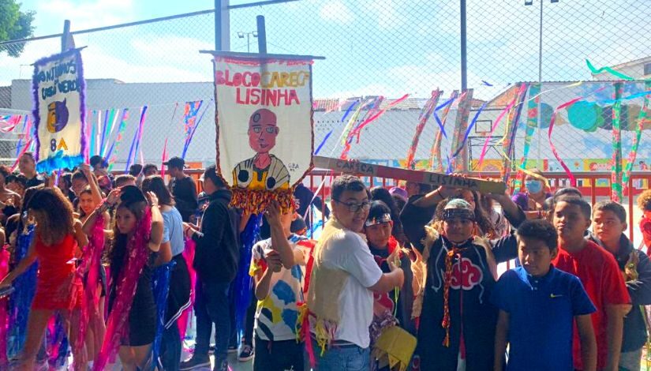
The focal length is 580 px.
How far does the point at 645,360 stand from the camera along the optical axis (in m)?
4.54

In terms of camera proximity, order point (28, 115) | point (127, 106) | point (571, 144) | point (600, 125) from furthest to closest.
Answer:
1. point (127, 106)
2. point (28, 115)
3. point (571, 144)
4. point (600, 125)

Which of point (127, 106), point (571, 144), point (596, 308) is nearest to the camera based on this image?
point (596, 308)

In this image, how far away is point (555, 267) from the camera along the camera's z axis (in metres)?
3.11

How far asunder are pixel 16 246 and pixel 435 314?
3474 millimetres

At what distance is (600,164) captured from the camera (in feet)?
27.3

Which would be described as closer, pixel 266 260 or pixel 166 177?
pixel 266 260

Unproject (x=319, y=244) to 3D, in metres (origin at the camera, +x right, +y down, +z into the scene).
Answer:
(-0.03, 0.31, 3.03)

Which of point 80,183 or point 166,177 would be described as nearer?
point 80,183

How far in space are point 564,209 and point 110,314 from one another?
3.00 meters

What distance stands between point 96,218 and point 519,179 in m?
3.60

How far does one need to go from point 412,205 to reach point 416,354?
1.01 metres

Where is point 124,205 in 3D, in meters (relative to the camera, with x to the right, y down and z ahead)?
(-1.39, 0.14, 3.98)

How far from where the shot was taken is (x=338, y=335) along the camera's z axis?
2879 millimetres

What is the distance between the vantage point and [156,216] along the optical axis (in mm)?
4047

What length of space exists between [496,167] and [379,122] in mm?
3818

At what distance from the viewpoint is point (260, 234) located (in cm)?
502

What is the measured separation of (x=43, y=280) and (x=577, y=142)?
7.56 m

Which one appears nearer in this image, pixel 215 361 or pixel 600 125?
pixel 215 361

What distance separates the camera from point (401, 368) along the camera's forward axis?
127 inches

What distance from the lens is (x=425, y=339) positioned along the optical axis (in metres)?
3.33

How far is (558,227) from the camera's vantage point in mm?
3205

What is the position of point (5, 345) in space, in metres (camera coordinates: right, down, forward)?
(-2.58, 1.29, 4.64)
